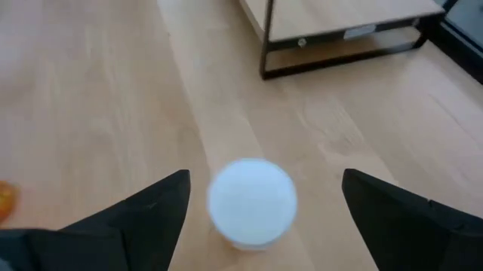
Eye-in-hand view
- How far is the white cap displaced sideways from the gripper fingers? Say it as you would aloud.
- Six millimetres to the left
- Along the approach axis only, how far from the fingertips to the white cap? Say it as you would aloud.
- Five millimetres
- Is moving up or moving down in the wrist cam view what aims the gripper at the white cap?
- Down
